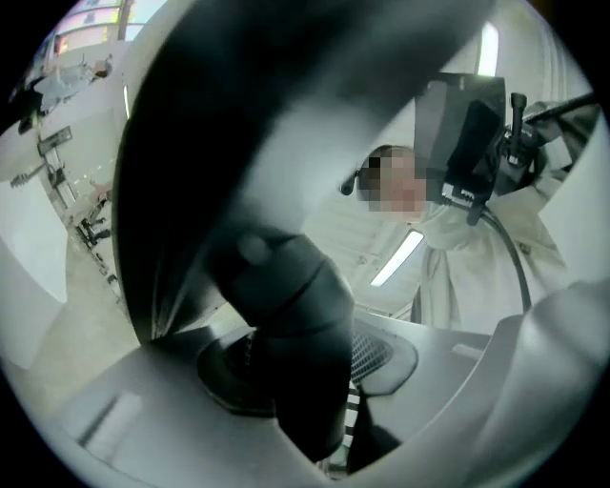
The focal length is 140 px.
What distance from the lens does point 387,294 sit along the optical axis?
264.0 centimetres

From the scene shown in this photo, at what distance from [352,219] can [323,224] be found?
43.9 centimetres

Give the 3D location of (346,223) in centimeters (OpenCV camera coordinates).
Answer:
(61.4, -27.0, 200.3)

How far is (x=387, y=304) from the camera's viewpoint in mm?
2826

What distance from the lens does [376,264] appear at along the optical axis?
2268mm

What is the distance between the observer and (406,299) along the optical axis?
2527 mm

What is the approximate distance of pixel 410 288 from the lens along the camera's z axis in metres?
2.30

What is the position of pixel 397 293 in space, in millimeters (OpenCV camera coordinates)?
(1892, 1022, 2497)

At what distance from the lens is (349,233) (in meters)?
2.09

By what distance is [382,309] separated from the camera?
9.867ft

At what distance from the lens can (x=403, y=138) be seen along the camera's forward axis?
1.09 meters

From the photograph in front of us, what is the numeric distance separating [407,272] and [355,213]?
142.7cm

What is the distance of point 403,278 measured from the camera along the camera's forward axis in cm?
222.4

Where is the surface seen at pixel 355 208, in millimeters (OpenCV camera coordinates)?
(677, -450, 1805)
